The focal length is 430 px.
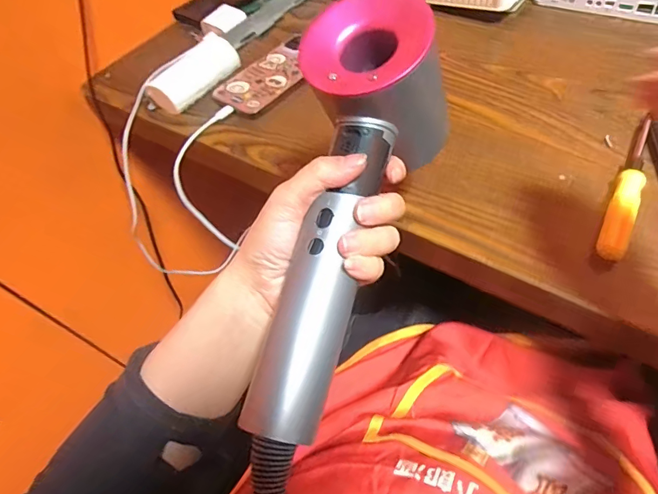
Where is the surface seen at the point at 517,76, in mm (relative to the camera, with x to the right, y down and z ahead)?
(200, -180, 433)

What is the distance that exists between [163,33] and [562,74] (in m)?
0.495

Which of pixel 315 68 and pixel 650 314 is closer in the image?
pixel 315 68

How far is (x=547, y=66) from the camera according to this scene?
17.20 inches

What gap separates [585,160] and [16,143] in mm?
518

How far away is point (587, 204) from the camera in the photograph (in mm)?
335

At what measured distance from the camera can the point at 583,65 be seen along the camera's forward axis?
0.426m

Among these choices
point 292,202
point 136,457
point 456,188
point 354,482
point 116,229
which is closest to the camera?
point 292,202

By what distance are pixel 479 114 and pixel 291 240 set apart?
27.2cm

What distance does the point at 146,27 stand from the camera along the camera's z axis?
0.572 metres

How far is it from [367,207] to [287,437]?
117 mm

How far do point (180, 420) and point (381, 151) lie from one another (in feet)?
0.692

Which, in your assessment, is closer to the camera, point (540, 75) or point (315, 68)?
point (315, 68)

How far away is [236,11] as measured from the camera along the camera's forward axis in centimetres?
52.6

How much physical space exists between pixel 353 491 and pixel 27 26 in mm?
453

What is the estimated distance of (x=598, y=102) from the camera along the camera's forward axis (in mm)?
391

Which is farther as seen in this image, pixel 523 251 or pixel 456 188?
pixel 456 188

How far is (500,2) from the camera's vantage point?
47.3 centimetres

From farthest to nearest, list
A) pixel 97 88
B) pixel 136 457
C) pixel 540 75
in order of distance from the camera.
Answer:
pixel 97 88, pixel 540 75, pixel 136 457

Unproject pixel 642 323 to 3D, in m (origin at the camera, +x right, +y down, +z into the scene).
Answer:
(0.220, 0.053, 0.282)

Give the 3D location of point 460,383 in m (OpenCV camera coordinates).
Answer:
(0.112, 0.115, 0.358)

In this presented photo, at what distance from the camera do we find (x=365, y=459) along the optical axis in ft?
1.143

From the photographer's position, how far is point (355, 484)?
1.053 ft
